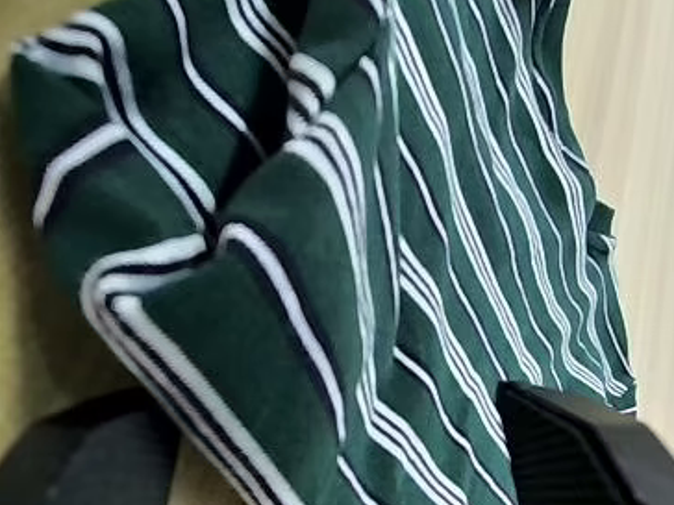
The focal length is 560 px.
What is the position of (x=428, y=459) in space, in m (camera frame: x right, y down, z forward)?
(0.031, 0.068, 0.180)

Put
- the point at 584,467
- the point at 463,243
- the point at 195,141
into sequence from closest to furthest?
the point at 584,467
the point at 195,141
the point at 463,243

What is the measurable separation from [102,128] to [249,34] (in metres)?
0.04

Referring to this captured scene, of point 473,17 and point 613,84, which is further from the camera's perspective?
point 613,84

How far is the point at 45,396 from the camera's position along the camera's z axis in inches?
3.65

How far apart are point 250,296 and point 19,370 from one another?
43mm

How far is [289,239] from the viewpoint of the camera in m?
0.09

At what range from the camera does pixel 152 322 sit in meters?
0.08

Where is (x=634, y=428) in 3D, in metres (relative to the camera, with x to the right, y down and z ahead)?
(0.038, 0.023, 0.073)

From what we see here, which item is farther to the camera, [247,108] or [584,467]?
[247,108]

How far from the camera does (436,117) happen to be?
8.55 inches

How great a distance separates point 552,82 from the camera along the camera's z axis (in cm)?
31.8

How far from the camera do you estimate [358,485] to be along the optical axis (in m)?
0.15

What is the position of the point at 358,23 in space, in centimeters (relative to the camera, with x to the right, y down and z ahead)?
(0.4, -4.6, 12.6)

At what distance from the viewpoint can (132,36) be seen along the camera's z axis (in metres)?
0.10

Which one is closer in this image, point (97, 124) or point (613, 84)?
point (97, 124)

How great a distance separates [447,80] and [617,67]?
0.899 feet

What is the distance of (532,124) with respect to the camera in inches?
11.85

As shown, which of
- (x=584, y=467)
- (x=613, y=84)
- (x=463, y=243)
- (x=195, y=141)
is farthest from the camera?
(x=613, y=84)

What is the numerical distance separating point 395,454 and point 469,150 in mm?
133

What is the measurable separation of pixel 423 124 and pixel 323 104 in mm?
98

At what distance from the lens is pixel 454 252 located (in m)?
0.22

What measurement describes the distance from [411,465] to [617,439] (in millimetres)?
113
